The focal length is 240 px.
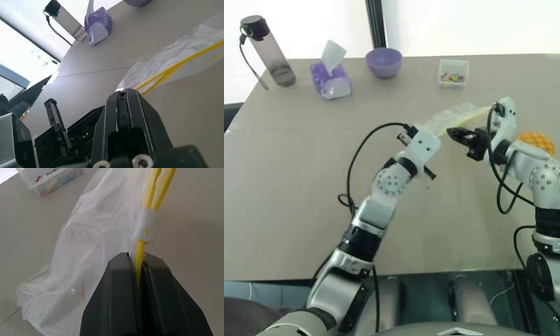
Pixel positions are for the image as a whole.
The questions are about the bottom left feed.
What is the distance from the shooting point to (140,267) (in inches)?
3.21

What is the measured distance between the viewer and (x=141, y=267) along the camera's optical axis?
8.1 cm

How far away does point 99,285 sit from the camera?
7.4 cm

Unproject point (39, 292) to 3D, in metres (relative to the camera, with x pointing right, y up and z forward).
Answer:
(-0.064, -0.036, 0.211)

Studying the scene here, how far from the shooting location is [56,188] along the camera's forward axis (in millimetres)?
407

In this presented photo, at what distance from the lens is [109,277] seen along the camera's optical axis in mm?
75

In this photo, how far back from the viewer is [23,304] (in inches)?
8.81

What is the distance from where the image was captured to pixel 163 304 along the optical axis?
66 millimetres

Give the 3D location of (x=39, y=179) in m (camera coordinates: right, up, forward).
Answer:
(-0.138, 0.139, 0.447)

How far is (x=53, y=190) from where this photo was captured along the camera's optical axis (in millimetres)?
406

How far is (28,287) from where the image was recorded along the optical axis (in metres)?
0.234

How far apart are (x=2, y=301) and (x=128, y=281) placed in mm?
212

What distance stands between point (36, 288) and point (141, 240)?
16.0cm

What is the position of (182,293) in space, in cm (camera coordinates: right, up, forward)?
(2.0, -1.2, 7.0)
